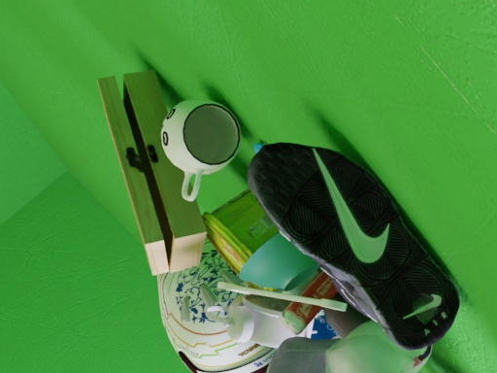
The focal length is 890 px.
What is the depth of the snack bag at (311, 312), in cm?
114.7
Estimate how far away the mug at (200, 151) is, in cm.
106.5
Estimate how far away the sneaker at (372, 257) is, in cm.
89.5
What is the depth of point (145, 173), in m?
1.173
